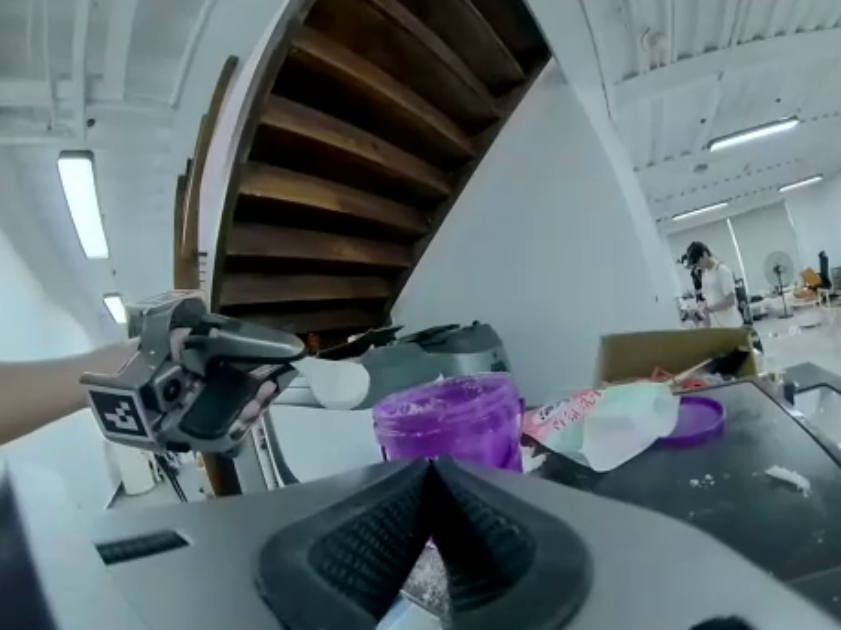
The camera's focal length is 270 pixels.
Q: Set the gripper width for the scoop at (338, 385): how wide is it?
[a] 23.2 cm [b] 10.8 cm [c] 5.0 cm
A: c
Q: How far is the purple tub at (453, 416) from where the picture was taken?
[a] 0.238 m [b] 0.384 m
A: a
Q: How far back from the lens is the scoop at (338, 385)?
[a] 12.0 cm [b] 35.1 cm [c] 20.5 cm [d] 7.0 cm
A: c
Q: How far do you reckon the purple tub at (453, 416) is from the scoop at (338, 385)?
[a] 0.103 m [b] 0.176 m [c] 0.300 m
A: a
